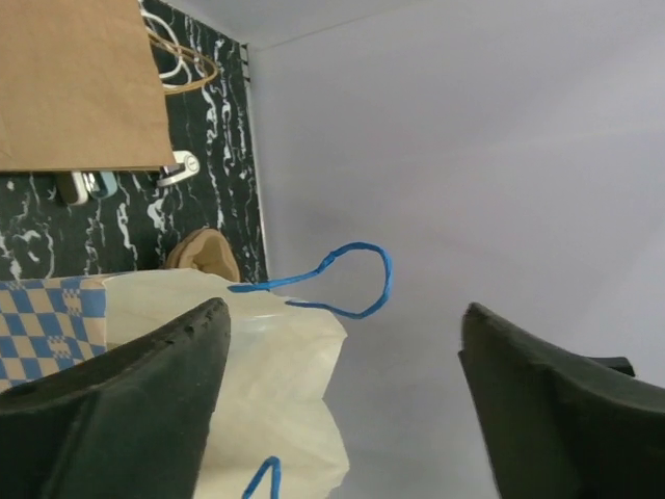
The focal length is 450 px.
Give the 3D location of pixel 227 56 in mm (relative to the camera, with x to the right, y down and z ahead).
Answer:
(-172, -316, 743)

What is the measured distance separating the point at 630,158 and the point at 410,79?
34.6 cm

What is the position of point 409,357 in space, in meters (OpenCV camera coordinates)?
(0.133, 0.183, 0.760)

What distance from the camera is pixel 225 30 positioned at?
74.1 centimetres

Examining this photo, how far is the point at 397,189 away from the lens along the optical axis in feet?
2.451

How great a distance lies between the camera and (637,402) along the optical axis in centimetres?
6.2

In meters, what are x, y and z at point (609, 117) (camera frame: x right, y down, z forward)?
(0.394, -0.187, 0.618)

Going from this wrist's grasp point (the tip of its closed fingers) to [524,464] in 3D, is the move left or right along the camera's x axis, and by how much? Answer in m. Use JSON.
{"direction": "right", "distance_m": 0.035}

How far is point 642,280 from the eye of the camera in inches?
24.22

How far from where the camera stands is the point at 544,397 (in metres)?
0.080

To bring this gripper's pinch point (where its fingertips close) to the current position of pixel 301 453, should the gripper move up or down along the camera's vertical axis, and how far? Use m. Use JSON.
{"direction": "down", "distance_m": 0.141}

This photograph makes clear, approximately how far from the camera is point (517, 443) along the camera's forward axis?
3.64 inches

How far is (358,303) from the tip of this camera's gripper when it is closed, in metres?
0.645

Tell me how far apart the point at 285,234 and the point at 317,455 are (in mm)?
519

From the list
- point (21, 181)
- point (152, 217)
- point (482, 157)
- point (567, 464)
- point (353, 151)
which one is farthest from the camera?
point (353, 151)

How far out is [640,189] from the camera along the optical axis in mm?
609

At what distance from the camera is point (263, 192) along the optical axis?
33.46 inches

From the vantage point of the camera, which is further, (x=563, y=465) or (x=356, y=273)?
(x=356, y=273)

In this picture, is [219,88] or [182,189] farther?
[219,88]

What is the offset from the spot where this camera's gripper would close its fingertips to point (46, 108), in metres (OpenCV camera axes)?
(-0.261, -0.146, 0.263)

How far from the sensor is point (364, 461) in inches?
31.84

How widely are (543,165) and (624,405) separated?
67.5 centimetres

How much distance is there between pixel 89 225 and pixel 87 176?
5.5cm

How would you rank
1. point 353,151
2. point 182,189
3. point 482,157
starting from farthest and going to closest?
1. point 353,151
2. point 482,157
3. point 182,189

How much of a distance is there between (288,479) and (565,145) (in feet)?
1.933

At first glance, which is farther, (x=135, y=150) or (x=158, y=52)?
(x=158, y=52)

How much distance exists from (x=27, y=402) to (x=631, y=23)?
0.777 metres
